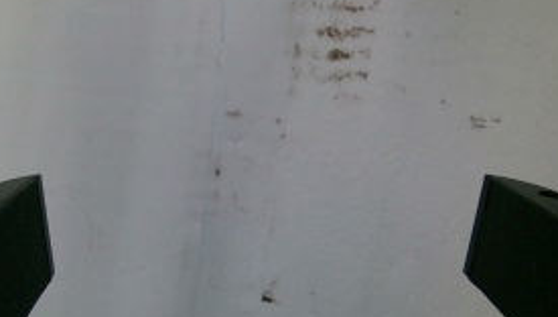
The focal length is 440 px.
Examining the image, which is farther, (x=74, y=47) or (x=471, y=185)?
(x=471, y=185)

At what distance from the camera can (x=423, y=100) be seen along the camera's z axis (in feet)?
0.785

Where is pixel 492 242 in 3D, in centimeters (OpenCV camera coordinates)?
(4.5, 1.8, 10.0)

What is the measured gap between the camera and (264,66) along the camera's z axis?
0.230 m

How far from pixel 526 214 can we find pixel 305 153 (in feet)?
0.494

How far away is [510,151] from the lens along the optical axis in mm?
246

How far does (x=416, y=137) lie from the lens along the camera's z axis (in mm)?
241

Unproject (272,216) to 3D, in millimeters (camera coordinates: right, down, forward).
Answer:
(-4, 31, 238)

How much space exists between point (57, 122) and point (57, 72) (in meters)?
0.027

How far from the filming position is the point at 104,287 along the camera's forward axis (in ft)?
0.766

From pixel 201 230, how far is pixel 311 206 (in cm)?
6.0

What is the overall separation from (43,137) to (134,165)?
5.2 cm

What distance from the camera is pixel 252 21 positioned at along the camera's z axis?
0.745 ft

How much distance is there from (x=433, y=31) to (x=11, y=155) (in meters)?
0.230

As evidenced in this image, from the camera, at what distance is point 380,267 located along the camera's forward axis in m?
0.246

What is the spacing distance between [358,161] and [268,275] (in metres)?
0.078

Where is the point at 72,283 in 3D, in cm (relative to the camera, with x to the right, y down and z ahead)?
(-11.6, 7.0, 23.2)

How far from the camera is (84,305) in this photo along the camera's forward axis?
0.234 metres

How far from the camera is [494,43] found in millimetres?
240

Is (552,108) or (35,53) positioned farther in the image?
(552,108)

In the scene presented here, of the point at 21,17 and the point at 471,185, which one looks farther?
the point at 471,185
